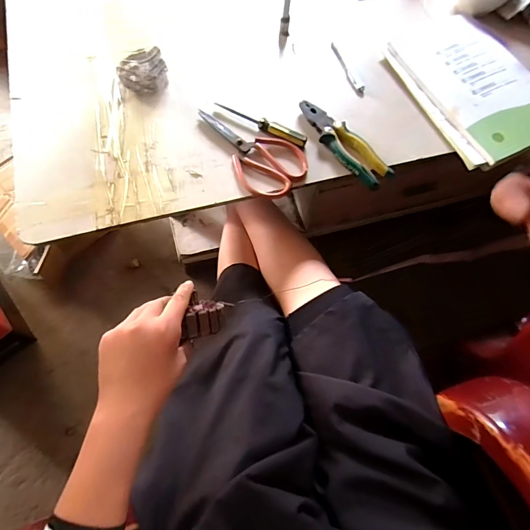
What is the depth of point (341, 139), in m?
0.589
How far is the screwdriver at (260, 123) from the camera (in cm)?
60.2
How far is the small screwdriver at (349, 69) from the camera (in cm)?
67.5
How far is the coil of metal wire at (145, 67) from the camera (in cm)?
63.1
